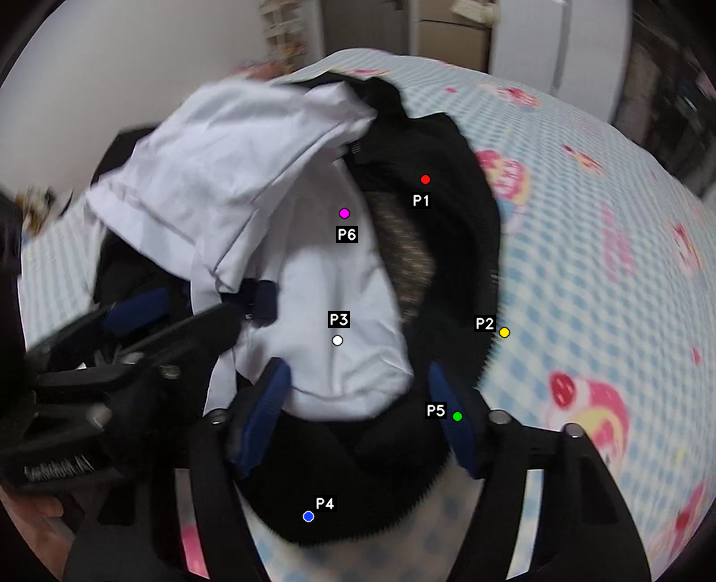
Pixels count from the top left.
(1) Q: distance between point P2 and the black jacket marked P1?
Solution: 139 millimeters.
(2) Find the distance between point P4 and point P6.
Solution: 190 millimeters.
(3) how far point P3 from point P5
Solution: 71 millimeters.
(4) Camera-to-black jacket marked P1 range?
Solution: 203 millimeters.
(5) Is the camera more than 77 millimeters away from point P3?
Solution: Yes.
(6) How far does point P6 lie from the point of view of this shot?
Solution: 180 millimeters.
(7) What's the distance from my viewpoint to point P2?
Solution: 201 millimeters.
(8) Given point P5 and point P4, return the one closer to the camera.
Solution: Point P5.
